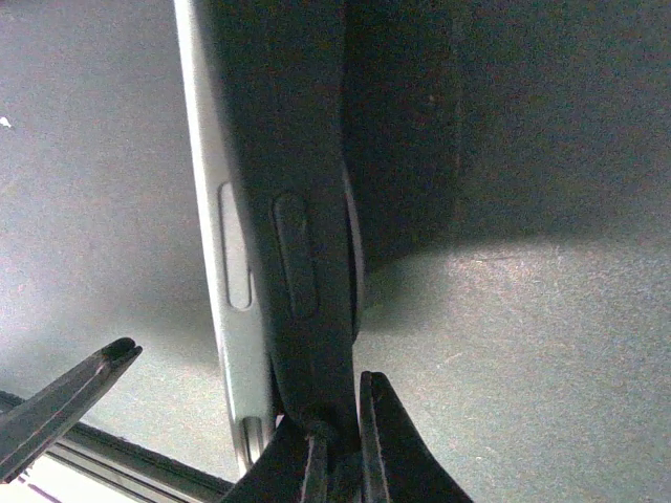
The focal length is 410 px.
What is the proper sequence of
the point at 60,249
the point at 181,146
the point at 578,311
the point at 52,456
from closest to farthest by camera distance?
the point at 578,311
the point at 181,146
the point at 60,249
the point at 52,456

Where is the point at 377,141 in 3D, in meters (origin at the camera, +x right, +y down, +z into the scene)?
(0.012, -0.027, 0.102)

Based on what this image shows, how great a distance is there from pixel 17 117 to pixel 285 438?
169mm

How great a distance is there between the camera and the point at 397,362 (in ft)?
0.453

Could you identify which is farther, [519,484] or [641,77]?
[519,484]

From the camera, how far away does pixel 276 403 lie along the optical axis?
0.070 meters

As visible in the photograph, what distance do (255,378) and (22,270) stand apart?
0.733 feet

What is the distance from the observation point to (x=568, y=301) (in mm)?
102

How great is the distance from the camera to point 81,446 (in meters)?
0.347

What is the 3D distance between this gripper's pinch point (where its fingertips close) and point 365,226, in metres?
0.046

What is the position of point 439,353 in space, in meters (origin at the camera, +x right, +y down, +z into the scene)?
(0.034, 0.032, 0.128)

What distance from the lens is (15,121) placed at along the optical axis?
0.159 meters

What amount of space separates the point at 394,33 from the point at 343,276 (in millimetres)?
62

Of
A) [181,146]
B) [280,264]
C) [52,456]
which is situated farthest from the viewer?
[52,456]

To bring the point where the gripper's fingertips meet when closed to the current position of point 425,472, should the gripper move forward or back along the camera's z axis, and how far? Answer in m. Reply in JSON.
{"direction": "back", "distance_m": 0.041}

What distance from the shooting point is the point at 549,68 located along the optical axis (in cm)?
8.0

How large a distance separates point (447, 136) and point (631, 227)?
44mm

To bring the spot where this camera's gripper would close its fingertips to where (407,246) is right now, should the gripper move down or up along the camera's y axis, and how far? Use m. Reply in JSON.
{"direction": "up", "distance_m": 0.035}

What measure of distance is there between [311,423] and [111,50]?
12.2 cm

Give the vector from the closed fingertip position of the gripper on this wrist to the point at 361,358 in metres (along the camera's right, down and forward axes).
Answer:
(0.008, 0.004, 0.049)

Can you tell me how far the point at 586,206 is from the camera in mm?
90

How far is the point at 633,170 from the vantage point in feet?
0.271

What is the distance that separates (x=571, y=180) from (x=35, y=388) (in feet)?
1.292

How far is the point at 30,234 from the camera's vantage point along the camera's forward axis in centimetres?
19.9

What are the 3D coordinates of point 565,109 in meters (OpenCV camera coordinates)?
(0.047, -0.029, 0.082)

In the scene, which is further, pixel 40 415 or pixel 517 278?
pixel 517 278

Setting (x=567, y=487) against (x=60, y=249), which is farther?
(x=60, y=249)
